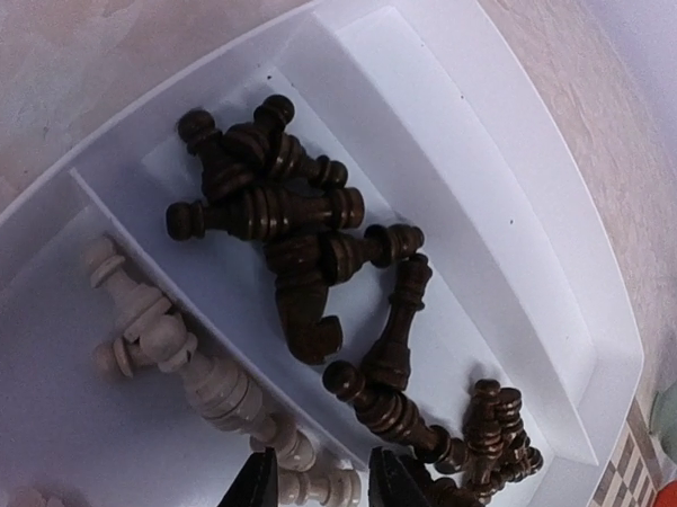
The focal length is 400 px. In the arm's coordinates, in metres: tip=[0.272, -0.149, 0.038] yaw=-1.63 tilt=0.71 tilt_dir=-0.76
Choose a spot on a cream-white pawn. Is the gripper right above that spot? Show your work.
Cream-white pawn: at (337, 489)
Spot straight below the gripper: (294, 447)
Error right in the picture ≈ 0.016 m
Error up in the picture ≈ -0.020 m
Picture right, in the arm's axes = (cos(yaw), sin(yaw)) = (cos(-1.63), sin(-1.63)) = (-0.059, -0.998)
Picture up, in the arm's axes = (-sin(yaw), cos(yaw)) = (0.998, -0.059)
Move = error right × picture right + error up × picture up = 0.016 × (-0.059, -0.998) + (-0.020) × (0.998, -0.059) = (-0.021, -0.015) m
Target = tip + move = (0.272, -0.149) + (-0.021, -0.015) = (0.251, -0.164) m
Length of the move = √((-0.021)² + (-0.015)²) = 0.026 m
Lined up (within 0.02 m)? 0.026 ≥ 0.02, so no
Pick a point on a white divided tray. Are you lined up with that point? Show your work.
White divided tray: at (412, 92)
Spot straight below the gripper: (294, 447)
Error right in the picture ≈ 0.061 m
Error up in the picture ≈ 0.129 m
Picture right, in the arm's axes = (cos(yaw), sin(yaw)) = (cos(-1.63), sin(-1.63)) = (-0.059, -0.998)
Picture up, in the arm's axes = (-sin(yaw), cos(yaw)) = (0.998, -0.059)
Move = error right × picture right + error up × picture up = 0.061 × (-0.059, -0.998) + 0.129 × (0.998, -0.059) = (0.125, -0.068) m
Target = tip + move = (0.272, -0.149) + (0.125, -0.068) = (0.397, -0.217) m
Length of the move = √(0.125² + (-0.068)²) = 0.142 m
Lined up (within 0.02 m)? 0.142 ≥ 0.02, so no
